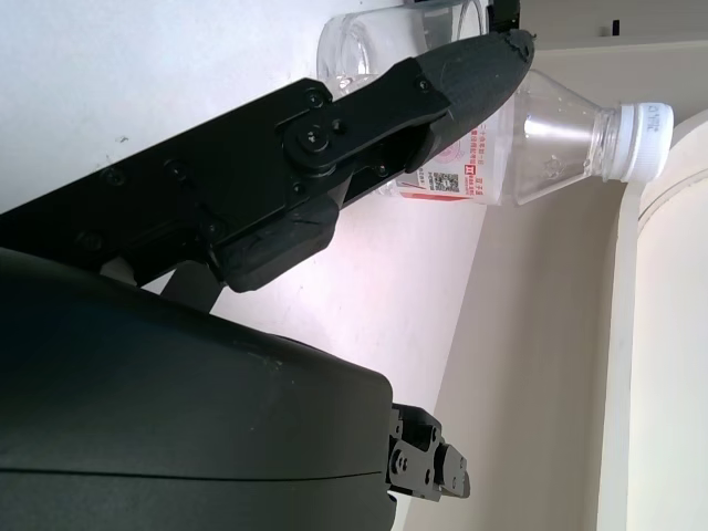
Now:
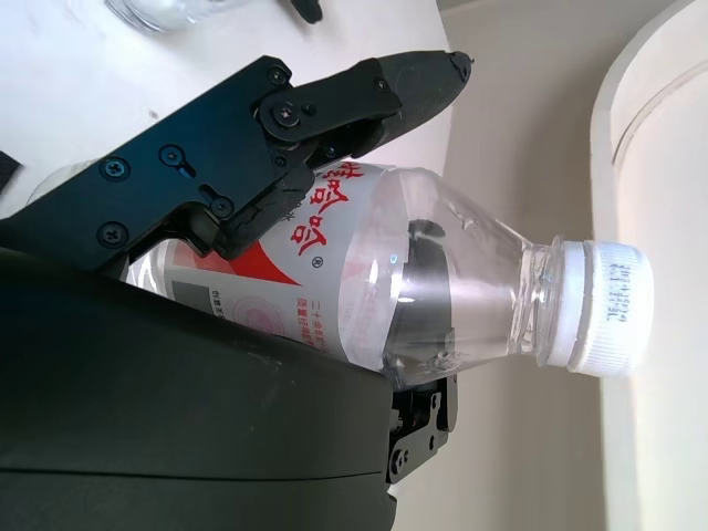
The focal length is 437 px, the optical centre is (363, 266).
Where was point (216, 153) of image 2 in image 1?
moved
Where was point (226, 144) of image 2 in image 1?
moved
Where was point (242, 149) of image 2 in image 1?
moved
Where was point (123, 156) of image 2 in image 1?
on the gripper
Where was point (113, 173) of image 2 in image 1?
on the gripper
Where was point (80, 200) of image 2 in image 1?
on the gripper
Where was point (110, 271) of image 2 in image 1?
on the gripper
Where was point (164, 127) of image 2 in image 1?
on the gripper
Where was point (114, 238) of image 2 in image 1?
on the gripper
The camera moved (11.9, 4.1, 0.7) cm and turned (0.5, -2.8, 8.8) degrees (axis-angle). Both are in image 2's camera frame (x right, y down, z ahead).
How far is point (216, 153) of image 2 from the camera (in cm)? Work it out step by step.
Same point in image 1: it moved, so can't triangulate
Estimated depth ≈ 7.6 cm
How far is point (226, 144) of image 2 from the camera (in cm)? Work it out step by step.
Same point in image 1: it moved, so can't triangulate
Estimated depth ≈ 7.7 cm
